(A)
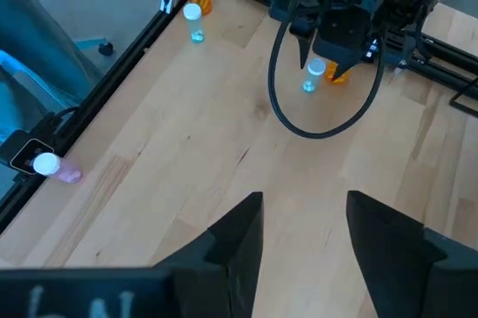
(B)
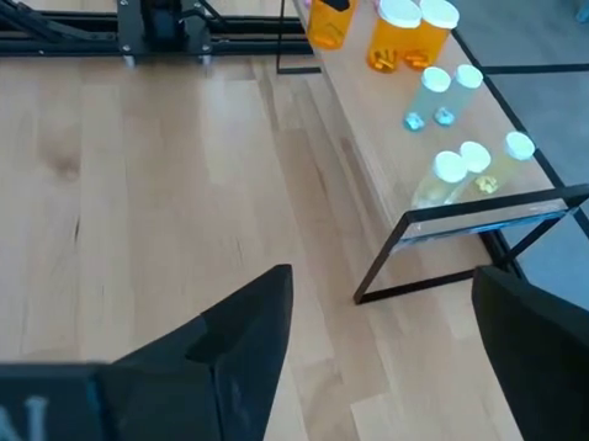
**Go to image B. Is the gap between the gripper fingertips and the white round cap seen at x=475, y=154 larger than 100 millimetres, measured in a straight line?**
Yes.

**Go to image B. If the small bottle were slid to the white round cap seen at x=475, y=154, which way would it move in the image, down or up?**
down

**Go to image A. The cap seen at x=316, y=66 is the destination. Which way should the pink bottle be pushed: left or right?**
right

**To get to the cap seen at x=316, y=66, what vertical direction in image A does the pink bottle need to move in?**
up

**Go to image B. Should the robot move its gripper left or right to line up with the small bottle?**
right

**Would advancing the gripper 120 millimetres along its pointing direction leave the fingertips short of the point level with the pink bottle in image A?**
Yes.

